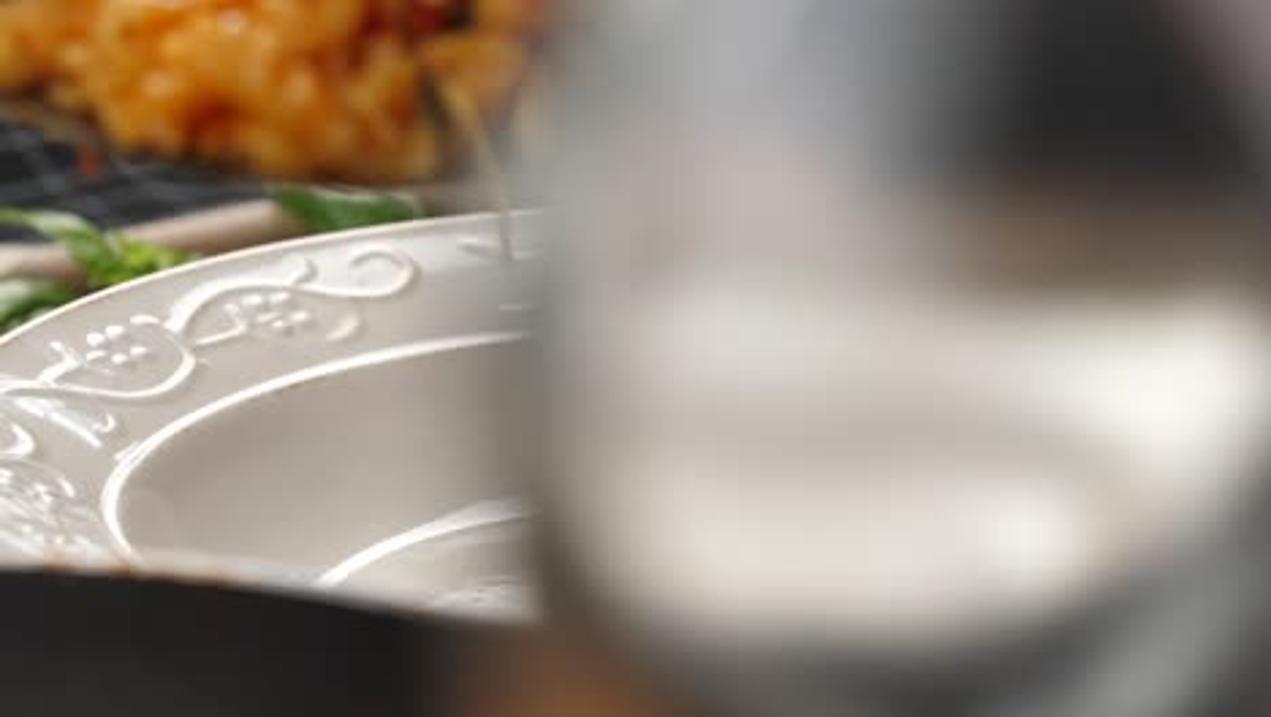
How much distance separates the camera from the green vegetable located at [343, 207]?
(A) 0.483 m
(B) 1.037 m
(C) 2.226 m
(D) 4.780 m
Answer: (B)
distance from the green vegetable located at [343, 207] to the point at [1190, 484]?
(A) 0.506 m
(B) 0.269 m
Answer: (A)
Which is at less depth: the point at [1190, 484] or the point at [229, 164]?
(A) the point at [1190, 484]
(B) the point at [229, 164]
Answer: (A)
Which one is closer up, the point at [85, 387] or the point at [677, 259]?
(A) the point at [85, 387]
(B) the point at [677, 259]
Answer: (B)
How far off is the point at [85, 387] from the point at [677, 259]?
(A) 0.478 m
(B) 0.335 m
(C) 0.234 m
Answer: (B)
